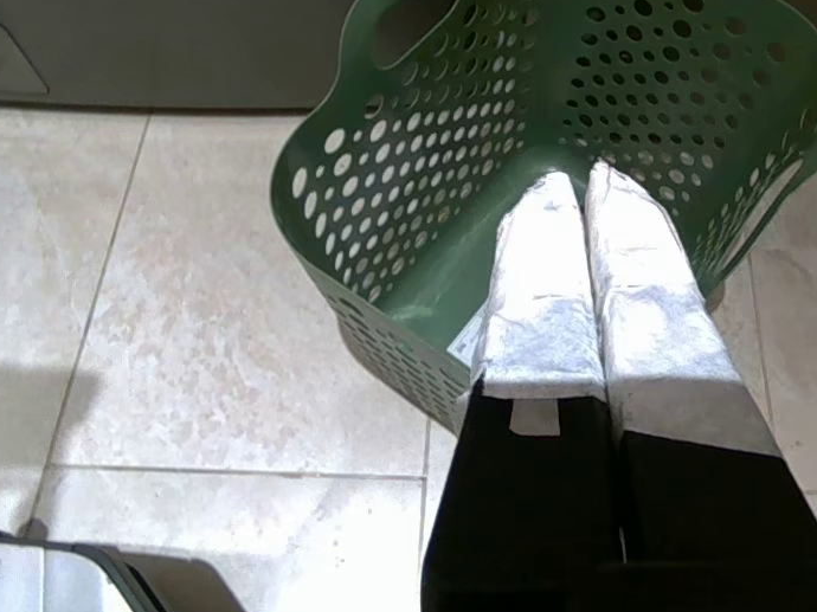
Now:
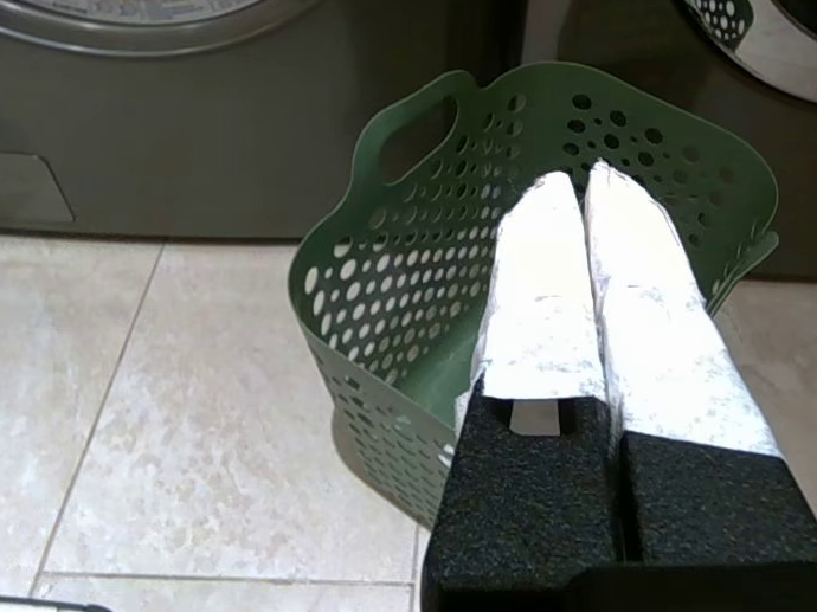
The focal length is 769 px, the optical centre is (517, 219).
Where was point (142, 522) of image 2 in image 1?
[147, 415]
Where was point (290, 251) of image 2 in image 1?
[285, 127]
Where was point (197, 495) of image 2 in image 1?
[201, 387]
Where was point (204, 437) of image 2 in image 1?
[205, 326]
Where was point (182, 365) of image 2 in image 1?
[178, 249]
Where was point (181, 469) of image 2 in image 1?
[183, 360]
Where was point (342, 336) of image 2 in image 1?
[341, 234]
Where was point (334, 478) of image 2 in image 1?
[341, 370]
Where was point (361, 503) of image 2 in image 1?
[370, 396]
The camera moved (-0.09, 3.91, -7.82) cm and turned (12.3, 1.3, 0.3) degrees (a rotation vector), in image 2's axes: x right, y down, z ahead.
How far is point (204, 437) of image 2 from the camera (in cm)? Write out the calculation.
In image 1: (205, 326)
Lens distortion: small
With the camera's turn undone = (205, 326) rotated by (-12.3, -1.3, -0.3) degrees = (167, 506)
Parallax in y = 506 - 437 = 69 px
Pixels from centre = 506 - 219 = 287 px
Depth = (focal length * move down - pixels from centre * move ahead) / parallax = (769 * 3.91 - 287 * (-7.82)) / 69 = (3006.79 - (-2244.34)) / 69 = 5251.13 / 69 = 76.1 cm
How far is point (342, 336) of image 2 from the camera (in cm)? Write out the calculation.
In image 1: (341, 234)
Lens distortion: small
With the camera's turn undone = (341, 234) rotated by (-12.3, -1.3, -0.3) degrees = (318, 404)
Parallax in y = 404 - 336 = 68 px
Pixels from centre = 404 - 219 = 185 px
Depth = (focal length * move down - pixels from centre * move ahead) / parallax = (769 * 3.91 - 185 * (-7.82)) / 68 = (3006.79 - (-1446.7)) / 68 = 4453.49 / 68 = 65.5 cm
